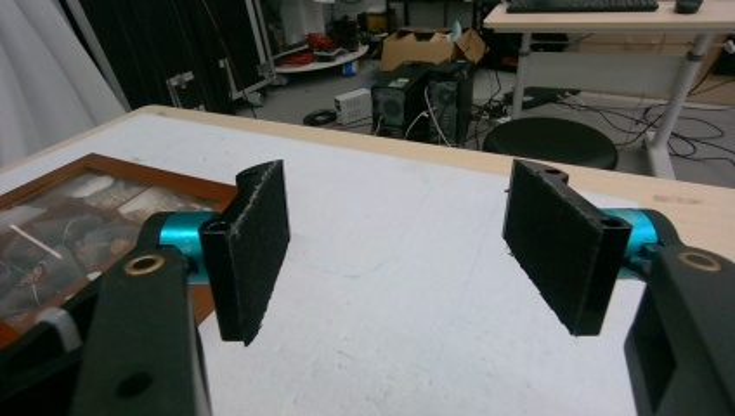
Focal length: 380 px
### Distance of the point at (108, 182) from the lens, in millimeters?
Roughly 387 millimeters.

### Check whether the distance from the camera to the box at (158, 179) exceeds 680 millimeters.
No.

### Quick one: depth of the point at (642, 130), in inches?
Roughly 71.4 inches.

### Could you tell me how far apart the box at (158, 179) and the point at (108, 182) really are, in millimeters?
Roughly 60 millimeters.

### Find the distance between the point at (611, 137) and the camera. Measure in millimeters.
Roughly 1794 millimeters.

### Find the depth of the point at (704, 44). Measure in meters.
Roughly 1.302 meters.

